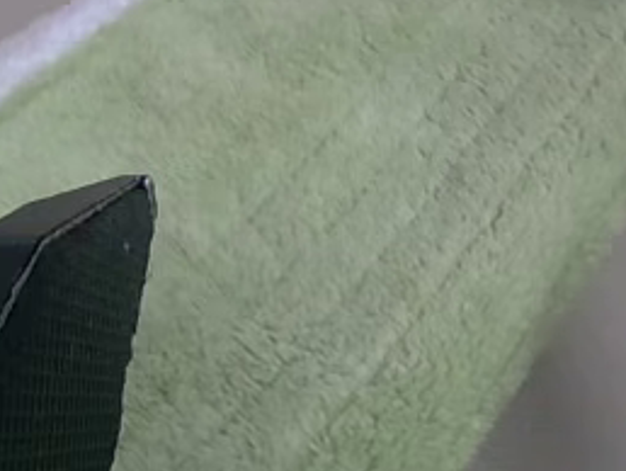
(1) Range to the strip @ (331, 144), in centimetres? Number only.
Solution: 17.4
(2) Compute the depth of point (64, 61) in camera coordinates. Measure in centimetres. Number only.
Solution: 19.5
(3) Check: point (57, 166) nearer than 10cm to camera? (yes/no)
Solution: No.
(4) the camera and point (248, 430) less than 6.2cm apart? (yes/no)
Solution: No.
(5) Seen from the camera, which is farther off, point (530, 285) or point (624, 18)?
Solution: point (624, 18)
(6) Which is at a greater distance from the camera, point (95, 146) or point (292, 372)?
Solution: point (95, 146)
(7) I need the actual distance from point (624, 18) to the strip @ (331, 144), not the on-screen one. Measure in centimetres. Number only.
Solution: 6.8
